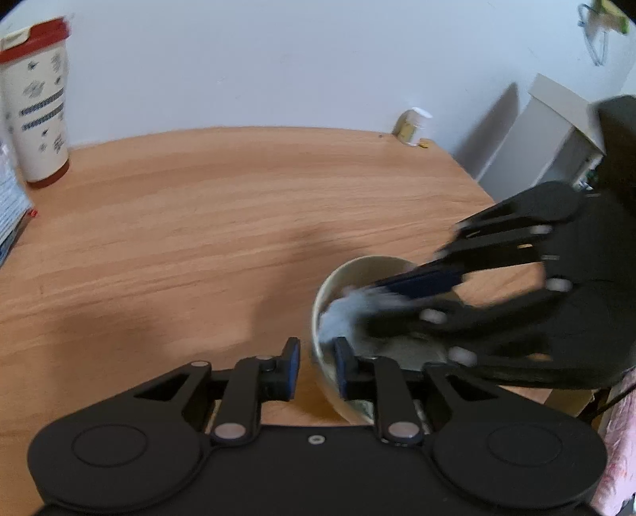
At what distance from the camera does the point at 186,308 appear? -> That's 19.8 cm.
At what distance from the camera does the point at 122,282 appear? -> That's 19.3 cm.
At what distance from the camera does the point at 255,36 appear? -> That's 27.4 cm.
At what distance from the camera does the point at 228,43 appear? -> That's 26.9 cm.
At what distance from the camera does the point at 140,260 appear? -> That's 20.9 cm.
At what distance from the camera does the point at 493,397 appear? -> That's 6.7 cm.
